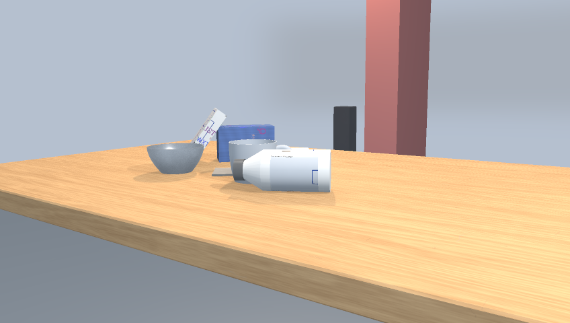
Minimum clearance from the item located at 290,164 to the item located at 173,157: 13.6 cm
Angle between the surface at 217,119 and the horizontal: 90 degrees
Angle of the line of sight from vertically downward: 81 degrees
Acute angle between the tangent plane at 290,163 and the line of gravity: 29 degrees
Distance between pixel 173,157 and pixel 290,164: 23.5 cm
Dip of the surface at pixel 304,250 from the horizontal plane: 0 degrees
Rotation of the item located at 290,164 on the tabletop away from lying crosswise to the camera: 7 degrees
